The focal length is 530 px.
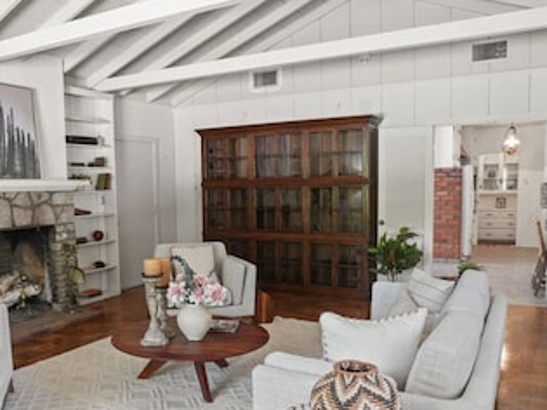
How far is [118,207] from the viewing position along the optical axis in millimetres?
6890

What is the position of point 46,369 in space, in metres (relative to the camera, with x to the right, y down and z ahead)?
(-1.74, 1.25, 3.77)

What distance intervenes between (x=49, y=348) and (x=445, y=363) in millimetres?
3502

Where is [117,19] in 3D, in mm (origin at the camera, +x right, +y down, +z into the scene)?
(-1180, -1372, 3914)

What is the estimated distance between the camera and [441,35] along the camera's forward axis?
180 inches

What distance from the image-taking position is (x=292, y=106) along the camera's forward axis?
276 inches

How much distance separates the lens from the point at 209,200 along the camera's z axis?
726 cm

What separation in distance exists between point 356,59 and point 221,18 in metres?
1.80

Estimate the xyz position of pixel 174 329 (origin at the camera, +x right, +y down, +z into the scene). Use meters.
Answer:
(-0.71, 0.88, 3.62)

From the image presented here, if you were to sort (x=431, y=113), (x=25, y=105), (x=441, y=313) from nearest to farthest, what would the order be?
(x=441, y=313), (x=25, y=105), (x=431, y=113)

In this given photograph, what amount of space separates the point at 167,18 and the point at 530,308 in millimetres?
4733

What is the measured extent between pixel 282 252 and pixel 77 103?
10.4 ft

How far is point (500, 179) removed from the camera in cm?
1150

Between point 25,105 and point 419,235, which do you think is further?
point 419,235

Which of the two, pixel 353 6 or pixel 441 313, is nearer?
pixel 441 313

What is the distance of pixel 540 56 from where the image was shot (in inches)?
230

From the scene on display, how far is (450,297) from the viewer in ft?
9.76

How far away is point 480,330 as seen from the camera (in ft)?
8.01

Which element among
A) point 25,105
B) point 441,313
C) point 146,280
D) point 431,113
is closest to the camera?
point 441,313

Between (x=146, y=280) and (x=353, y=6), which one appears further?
(x=353, y=6)

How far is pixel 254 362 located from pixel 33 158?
3.11 metres

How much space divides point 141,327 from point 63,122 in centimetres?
291

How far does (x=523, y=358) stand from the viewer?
4.23 metres
